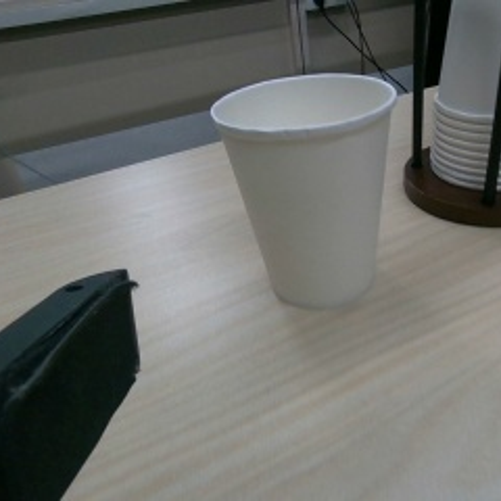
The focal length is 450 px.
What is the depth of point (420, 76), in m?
0.268
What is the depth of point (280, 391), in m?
0.172
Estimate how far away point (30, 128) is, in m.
1.390
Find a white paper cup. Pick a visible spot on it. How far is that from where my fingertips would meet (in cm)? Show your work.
Where the fingertips would meet: at (358, 276), depth ≈ 11.2 cm
White paper cup: at (318, 103), depth ≈ 21.2 cm
Forward = object depth − fingertip depth = 21.2 − 11.2 = 10.0 cm
Right of the fingertips ≈ -0.9 cm
Down from the fingertips ≈ -7.5 cm
Total distance = √(forward² + right² + down²) = √(10.0² + (-0.9)² + (-7.5)²) = 12.5 cm
